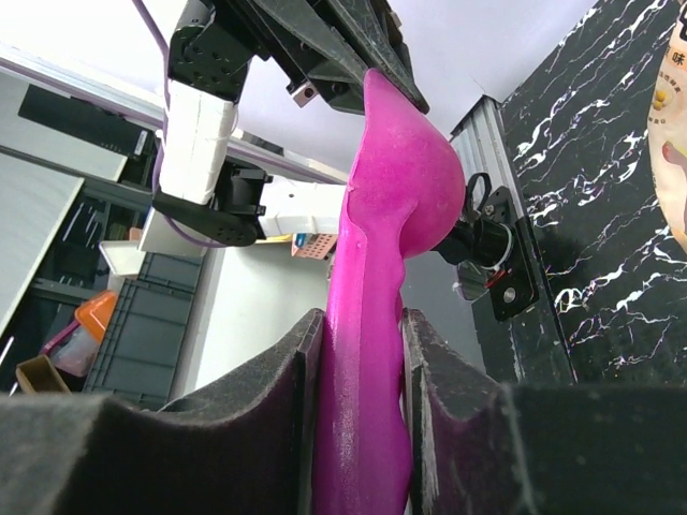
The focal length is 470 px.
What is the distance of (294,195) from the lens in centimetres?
56.6

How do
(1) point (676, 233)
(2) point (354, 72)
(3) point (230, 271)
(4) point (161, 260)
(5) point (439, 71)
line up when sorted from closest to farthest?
(2) point (354, 72), (1) point (676, 233), (5) point (439, 71), (4) point (161, 260), (3) point (230, 271)

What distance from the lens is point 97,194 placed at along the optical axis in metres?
3.036

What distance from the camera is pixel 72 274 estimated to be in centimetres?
272.6

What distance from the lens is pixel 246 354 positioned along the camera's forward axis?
2.499 m

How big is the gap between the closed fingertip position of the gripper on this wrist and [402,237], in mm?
30

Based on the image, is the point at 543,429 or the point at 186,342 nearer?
the point at 543,429

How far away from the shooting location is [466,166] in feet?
2.552

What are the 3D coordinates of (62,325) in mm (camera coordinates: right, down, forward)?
(-1473, 360, 2585)

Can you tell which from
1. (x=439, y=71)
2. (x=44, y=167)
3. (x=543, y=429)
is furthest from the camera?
(x=44, y=167)

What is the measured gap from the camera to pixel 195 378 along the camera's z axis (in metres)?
2.328

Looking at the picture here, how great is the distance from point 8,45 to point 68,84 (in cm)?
8.7

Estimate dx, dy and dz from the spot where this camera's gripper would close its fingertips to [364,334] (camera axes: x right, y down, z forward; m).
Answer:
(-0.001, 0.001, -0.026)

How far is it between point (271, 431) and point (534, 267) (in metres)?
0.543

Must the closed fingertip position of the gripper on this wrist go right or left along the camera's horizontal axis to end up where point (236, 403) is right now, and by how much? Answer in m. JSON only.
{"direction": "left", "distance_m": 0.024}

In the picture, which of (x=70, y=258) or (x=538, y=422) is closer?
(x=538, y=422)

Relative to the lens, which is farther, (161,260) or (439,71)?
(161,260)

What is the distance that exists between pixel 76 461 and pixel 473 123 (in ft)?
2.748

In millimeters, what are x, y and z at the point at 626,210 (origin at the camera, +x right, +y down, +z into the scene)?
(296, -49, 460)

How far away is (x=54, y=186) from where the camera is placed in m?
2.898

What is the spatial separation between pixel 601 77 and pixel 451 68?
0.840 feet

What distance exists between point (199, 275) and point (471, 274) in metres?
2.114

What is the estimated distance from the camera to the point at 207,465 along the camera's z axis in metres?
0.053

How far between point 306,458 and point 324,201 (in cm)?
47.2

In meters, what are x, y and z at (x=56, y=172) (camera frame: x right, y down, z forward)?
(-1.711, -0.511, 2.947)

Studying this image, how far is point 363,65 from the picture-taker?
22.8 centimetres

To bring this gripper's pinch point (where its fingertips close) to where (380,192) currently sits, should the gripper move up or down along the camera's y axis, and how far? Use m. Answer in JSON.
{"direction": "up", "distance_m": 0.041}
